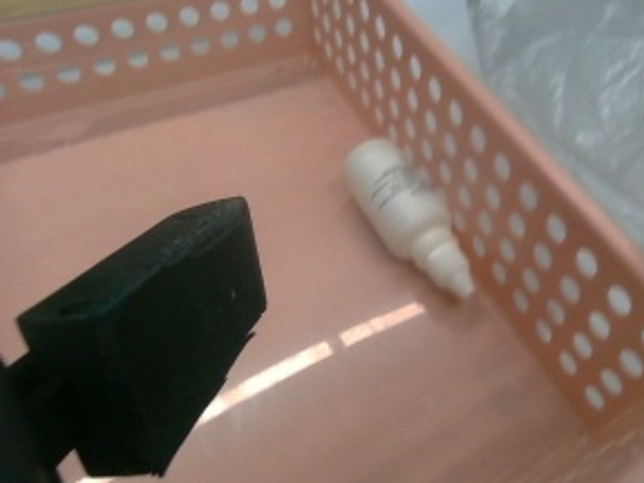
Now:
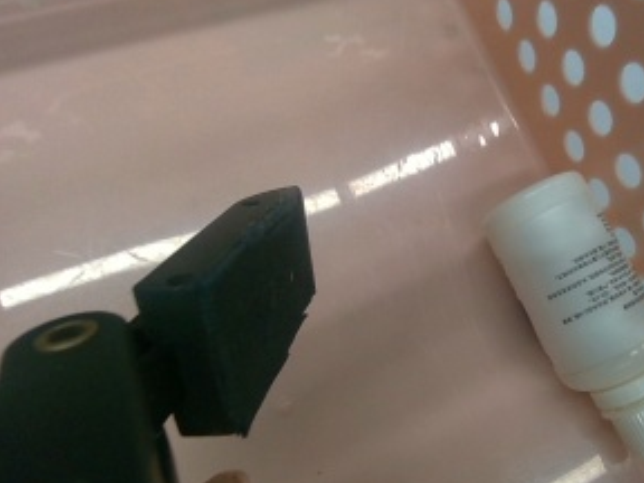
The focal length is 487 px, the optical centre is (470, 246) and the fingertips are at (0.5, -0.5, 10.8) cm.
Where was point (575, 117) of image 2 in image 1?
[388, 117]
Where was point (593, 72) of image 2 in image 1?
[385, 87]
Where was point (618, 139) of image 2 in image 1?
[401, 114]
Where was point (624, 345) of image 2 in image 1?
[413, 212]
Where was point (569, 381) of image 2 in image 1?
[396, 251]
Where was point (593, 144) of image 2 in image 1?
[397, 125]
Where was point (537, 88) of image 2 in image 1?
[373, 112]
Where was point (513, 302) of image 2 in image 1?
[364, 222]
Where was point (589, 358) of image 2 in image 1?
[394, 223]
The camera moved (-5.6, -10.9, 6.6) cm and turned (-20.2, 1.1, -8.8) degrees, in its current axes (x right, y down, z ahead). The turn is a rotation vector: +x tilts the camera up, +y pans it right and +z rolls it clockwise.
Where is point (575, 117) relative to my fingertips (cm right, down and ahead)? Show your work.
Same point in image 1: (388, 117)
Lens distortion: small
With the camera's turn undone = (388, 117) rotated by (20.2, -1.1, 8.8) degrees = (402, -111)
Disparity in y = -111 - 117 = -228 px
Pixels from centre = -111 - 246 = -357 px
Depth = (focal length * move down - pixels from centre * move ahead) / disparity = (487 * (-10.9) - (-357) * 6.6) / (-228) = (-5308.3 - (-2356.2)) / (-228) = -2952.1 / (-228) = 12.9 cm
Right of the camera = (x - centre x) * depth / focal length = (575 - 470) * 12.9 / 487 = 2.8 cm
Down from the camera = (y - centre y) * depth / focal length = (117 - 246) * 12.9 / 487 = -3.4 cm
From the fingertips = (right, down, depth) - fingertips = (2.8, -3.4, 12.9) - (0.5, -0.5, 10.8) = (2.3, -2.9, 2.1) cm
Would the fingertips close on that exact spot? no
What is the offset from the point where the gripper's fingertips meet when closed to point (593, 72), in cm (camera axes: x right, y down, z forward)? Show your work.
Same point in image 1: (385, 87)
Lens distortion: small
With the camera's turn undone = (385, 87) rotated by (20.2, -1.1, 8.8) degrees = (402, -155)
Disparity in y = -155 - 72 = -227 px
Pixels from centre = -155 - 246 = -401 px
Depth = (focal length * move down - pixels from centre * move ahead) / disparity = (487 * (-10.9) - (-401) * 6.6) / (-227) = (-5308.3 - (-2646.6)) / (-227) = -2661.7 / (-227) = 11.7 cm
Right of the camera = (x - centre x) * depth / focal length = (593 - 470) * 11.7 / 487 = 3.0 cm
Down from the camera = (y - centre y) * depth / focal length = (72 - 246) * 11.7 / 487 = -4.2 cm
From the fingertips = (right, down, depth) - fingertips = (3.0, -4.2, 11.7) - (0.5, -0.5, 10.8) = (2.5, -3.7, 0.9) cm
Would the fingertips close on that exact spot? no
